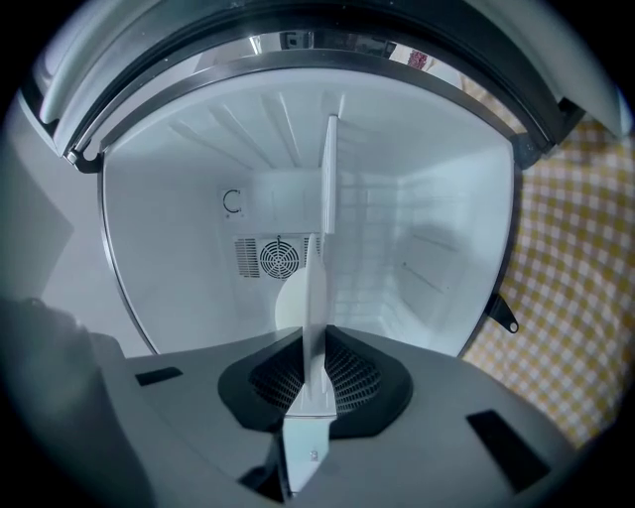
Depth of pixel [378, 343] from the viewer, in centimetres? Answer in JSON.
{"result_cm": 7.2}

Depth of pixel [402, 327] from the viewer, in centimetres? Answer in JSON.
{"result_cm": 26.9}

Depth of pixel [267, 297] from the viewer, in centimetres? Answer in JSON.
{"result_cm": 33.6}

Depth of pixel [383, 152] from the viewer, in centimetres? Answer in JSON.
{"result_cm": 16.0}

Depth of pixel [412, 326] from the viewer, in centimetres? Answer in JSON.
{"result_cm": 23.8}

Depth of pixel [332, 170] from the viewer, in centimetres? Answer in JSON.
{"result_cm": 10.6}

